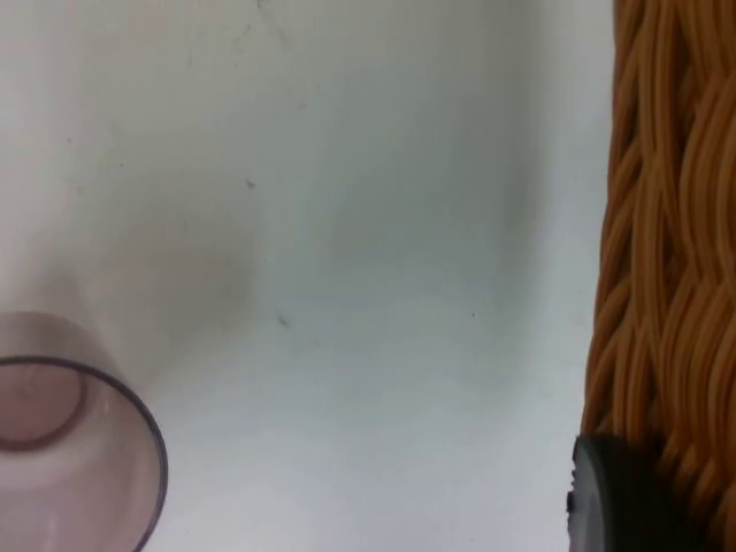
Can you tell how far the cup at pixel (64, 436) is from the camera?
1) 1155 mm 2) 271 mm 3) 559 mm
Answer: 2
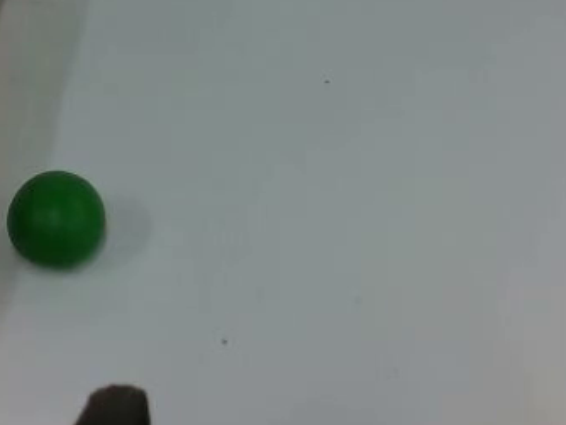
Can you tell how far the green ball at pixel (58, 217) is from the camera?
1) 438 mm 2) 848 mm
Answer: 1
